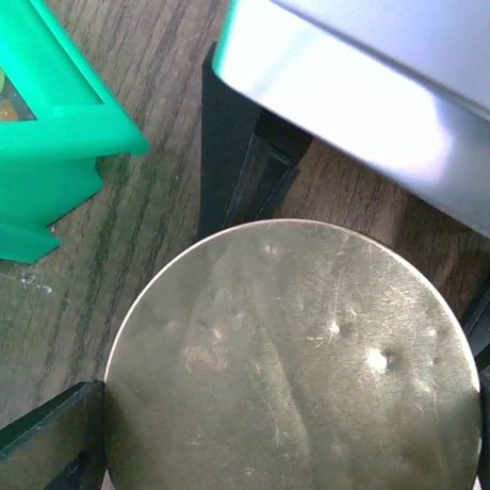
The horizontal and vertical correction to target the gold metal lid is 0.0cm right and 1.3cm up.
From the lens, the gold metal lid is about 8.8cm away.
